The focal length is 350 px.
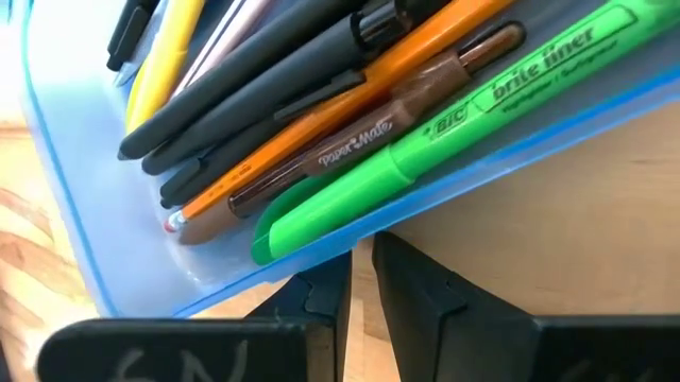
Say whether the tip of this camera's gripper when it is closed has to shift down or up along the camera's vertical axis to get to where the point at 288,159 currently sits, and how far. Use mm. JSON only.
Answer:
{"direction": "up", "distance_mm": 27}

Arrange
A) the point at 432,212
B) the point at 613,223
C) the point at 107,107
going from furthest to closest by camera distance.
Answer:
1. the point at 107,107
2. the point at 432,212
3. the point at 613,223

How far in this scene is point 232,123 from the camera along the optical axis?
0.098 m

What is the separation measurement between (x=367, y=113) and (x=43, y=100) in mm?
154

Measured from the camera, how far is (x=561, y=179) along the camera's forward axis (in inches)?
2.96

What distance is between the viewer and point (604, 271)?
74 mm

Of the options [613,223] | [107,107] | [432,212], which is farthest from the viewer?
[107,107]

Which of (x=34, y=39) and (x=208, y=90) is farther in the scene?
(x=34, y=39)

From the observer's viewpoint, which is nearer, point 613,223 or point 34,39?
point 613,223

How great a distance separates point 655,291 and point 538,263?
21 mm

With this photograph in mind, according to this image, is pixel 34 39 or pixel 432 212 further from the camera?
pixel 34 39

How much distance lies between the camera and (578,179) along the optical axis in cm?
7.3

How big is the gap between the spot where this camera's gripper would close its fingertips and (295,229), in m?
0.029

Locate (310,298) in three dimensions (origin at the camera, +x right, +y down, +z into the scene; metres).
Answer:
(-0.005, 0.020, 0.064)

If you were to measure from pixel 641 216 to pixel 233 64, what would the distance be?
101mm

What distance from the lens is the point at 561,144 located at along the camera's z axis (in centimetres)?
7.2

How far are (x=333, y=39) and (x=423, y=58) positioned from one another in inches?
0.84

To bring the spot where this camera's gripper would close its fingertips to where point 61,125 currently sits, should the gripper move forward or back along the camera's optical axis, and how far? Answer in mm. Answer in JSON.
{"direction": "forward", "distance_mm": 43}

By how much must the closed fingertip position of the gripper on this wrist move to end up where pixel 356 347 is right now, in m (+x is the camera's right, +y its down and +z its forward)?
(-0.005, 0.034, 0.006)

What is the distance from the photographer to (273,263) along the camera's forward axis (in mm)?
97

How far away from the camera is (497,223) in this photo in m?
0.084

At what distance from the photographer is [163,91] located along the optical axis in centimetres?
12.0

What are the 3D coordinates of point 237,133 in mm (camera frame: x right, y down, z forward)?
(-30, -17, 102)

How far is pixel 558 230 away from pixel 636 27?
42 millimetres

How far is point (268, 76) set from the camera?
0.090m

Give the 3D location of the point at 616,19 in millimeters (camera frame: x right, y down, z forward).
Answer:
(51, -31, 63)

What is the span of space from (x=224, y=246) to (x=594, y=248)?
11.1 centimetres
